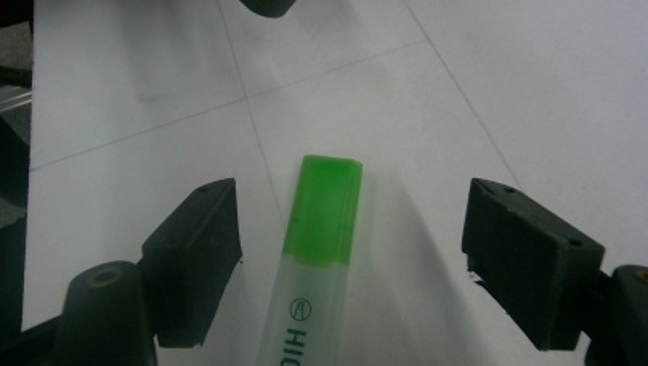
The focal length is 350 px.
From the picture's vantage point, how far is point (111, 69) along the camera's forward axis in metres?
0.178

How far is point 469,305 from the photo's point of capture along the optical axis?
0.121 m

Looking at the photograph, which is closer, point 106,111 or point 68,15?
point 106,111

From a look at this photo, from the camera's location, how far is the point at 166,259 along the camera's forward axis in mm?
65

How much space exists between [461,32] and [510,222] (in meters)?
0.123

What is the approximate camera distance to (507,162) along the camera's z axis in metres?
0.140

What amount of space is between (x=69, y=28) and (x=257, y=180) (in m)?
0.150

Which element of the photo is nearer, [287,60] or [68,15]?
[287,60]

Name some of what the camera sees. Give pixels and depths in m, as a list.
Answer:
- highlighter (323, 230): 0.121 m

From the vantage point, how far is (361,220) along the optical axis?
0.136 meters

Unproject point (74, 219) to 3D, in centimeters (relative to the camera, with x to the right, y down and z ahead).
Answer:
(-10.6, 1.5, 14.7)

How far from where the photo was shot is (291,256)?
11.9cm

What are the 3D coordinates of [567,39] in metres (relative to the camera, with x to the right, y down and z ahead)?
(0.113, -0.067, 0.162)

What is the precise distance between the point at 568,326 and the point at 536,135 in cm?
9.8

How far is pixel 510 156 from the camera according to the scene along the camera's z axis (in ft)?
0.464

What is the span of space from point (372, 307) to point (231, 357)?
0.052 meters

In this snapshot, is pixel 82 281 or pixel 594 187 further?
pixel 594 187

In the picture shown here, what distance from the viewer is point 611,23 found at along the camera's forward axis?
0.163 meters
